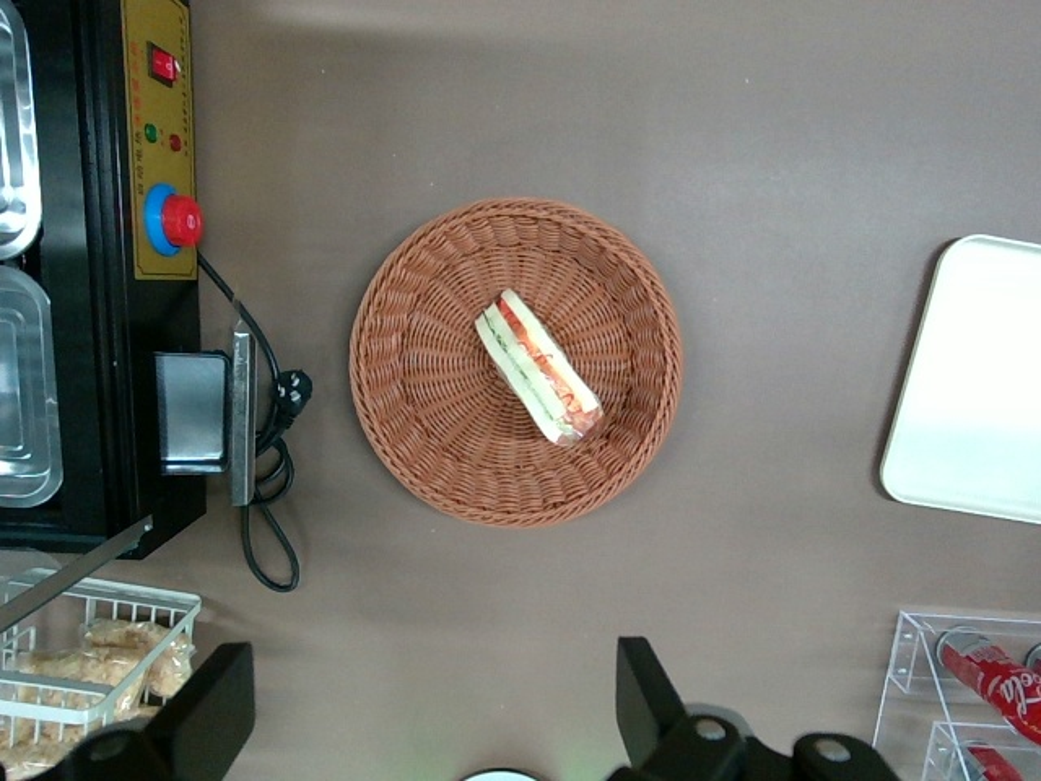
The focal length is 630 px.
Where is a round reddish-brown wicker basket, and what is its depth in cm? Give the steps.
Pixel: (426, 293)
Edges: (348, 362), (680, 362)
Size in pixels = 680 − 348 = 332 px
Actual size ≈ 29.1 cm
Distance from the camera = focal length × actual size / size in pixels = 630 × 29.1 / 332 = 55.2 cm
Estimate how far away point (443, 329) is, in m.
0.587
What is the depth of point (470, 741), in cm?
68.0
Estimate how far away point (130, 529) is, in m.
0.492
